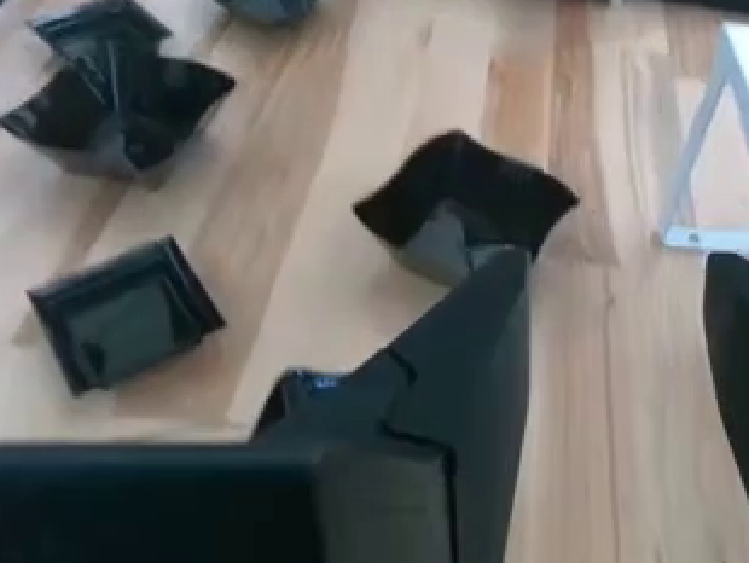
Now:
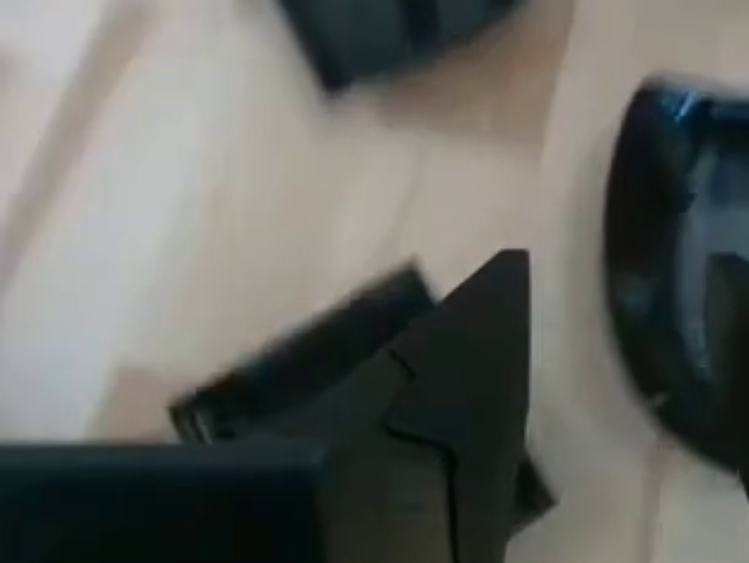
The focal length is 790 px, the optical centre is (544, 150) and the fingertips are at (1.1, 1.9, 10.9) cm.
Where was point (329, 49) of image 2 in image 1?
[80, 367]
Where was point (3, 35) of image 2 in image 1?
out of view
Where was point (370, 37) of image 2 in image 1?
[112, 358]
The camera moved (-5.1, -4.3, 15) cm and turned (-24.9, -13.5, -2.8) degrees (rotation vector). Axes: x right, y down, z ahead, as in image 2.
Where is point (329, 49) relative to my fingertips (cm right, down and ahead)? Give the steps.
In image 1: (80, 367)
Lens distortion: small
Corrected for the turn = (80, 367) rotated by (24.9, 13.5, 2.8) degrees = (310, -4)
Disparity in y = -4 - 49 = -53 px
Pixels from centre = -4 - 150 = -154 px
Depth = (focal length * move down - pixels from centre * move ahead) / disparity = (790 * (-4.3) - (-154) * 15) / (-53) = (-3397 - (-2310)) / (-53) = -1087 / (-53) = 20.5 cm
Right of the camera = (x - centre x) * depth / focal length = (329 - 544) * 20.5 / 790 = -5.6 cm
Down from the camera = (y - centre y) * depth / focal length = (49 - 150) * 20.5 / 790 = -2.6 cm
From the fingertips = (right, down, depth) - fingertips = (-5.6, -2.6, 20.5) - (1.1, 1.9, 10.9) = (-6.7, -4.5, 9.6) cm
Would the fingertips close on that exact spot? no
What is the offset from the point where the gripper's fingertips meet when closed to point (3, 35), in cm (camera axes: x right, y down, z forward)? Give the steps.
In image 1: out of view, so can't triangulate
Estimated depth ≈ 22.5 cm
Right of the camera ≈ -15.6 cm
Down from the camera ≈ -3.3 cm
From the fingertips = (right, down, depth) - fingertips = (-15.6, -3.3, 22.5) - (1.1, 1.9, 10.9) = (-16.7, -5.2, 11.6) cm
Would the fingertips close on that exact spot? no
